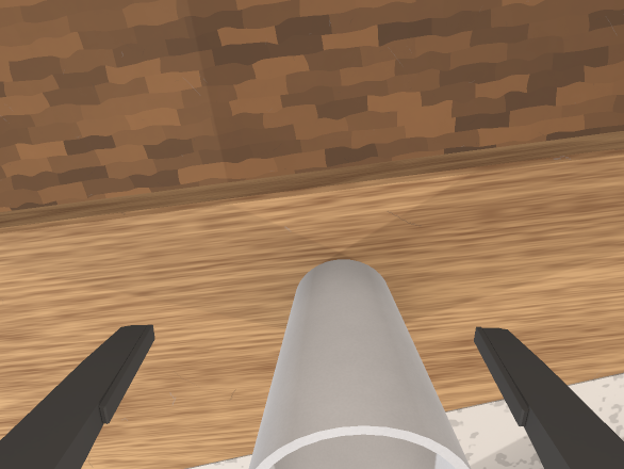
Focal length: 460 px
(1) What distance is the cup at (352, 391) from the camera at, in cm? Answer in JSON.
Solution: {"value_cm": 12.9}
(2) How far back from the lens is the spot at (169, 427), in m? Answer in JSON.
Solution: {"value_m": 0.266}
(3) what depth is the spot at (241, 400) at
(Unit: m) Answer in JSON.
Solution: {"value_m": 0.257}
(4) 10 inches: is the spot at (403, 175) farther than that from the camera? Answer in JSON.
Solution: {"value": false}
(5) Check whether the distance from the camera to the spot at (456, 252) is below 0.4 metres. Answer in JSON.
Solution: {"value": true}
